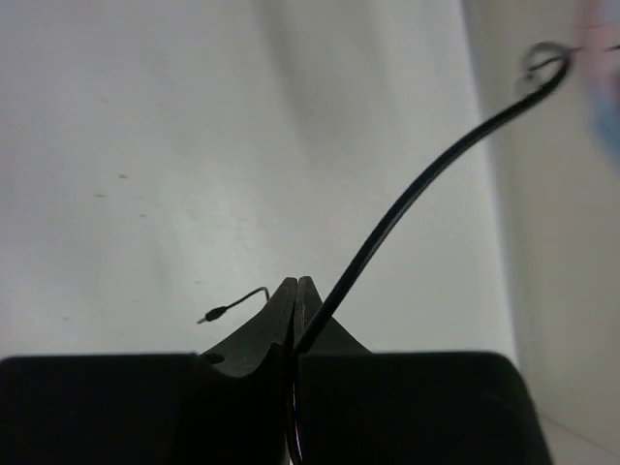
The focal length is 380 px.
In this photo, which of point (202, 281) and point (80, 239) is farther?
point (202, 281)

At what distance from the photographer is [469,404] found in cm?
3.1

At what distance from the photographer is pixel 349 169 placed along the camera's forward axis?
0.486 m

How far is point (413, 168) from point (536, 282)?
0.296 metres

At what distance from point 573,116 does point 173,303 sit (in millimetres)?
539

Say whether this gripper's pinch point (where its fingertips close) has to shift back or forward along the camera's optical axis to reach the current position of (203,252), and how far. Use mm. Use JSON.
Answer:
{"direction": "forward", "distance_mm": 265}

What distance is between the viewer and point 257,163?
1.410 feet

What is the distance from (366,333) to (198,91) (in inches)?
14.52

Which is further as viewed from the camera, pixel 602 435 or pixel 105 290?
pixel 602 435

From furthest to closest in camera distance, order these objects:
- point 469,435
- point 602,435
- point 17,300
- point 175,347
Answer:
point 602,435 > point 175,347 > point 17,300 > point 469,435

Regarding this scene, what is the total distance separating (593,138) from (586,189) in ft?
0.225

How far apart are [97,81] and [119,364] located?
39.7cm

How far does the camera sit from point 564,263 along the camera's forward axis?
567mm

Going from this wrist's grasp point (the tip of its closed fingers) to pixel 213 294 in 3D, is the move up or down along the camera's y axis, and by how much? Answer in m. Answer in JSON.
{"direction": "down", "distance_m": 0.047}

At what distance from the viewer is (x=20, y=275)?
0.341 metres

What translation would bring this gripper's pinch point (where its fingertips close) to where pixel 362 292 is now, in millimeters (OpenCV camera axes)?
(74, 57, 368)

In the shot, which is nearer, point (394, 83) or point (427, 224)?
point (394, 83)

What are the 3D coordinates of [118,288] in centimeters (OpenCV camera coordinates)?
(-19.2, 5.3, 37.9)

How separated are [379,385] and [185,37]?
16.92 inches

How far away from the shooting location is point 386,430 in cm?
3.0

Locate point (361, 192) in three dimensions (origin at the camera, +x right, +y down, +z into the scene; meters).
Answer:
(0.065, -0.056, 0.498)

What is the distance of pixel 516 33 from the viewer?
20.07 inches

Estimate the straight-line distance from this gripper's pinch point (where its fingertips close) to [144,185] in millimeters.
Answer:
289

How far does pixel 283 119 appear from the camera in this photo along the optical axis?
43.8 cm

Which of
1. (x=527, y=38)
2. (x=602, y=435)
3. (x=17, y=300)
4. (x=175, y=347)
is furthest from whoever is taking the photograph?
(x=602, y=435)

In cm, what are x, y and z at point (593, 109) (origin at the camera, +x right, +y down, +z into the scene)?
(34.5, -15.4, 46.4)

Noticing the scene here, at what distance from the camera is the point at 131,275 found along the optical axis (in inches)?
15.06
